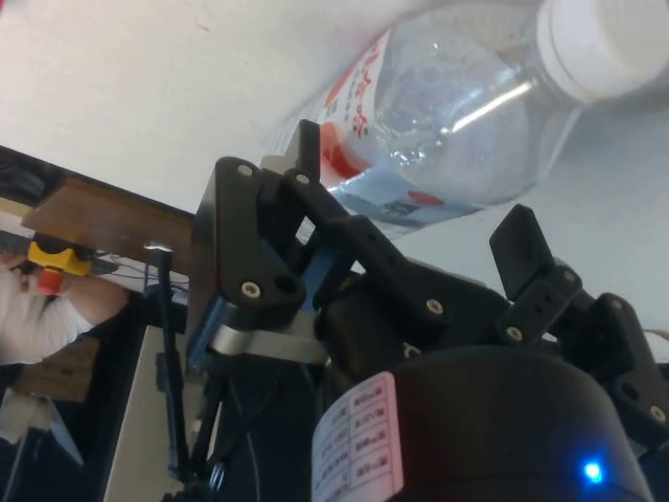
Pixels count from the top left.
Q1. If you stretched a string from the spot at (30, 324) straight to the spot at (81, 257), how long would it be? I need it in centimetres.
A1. Approx. 70.0 centimetres.

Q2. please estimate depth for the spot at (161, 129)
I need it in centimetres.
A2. Approx. 37.6 centimetres.

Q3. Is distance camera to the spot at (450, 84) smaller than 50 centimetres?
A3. Yes.

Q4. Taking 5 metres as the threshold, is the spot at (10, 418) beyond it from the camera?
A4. No.

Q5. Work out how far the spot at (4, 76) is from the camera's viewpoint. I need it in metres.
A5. Approx. 0.351 metres.

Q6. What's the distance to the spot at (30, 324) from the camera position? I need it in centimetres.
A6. Approx. 172.2 centimetres.

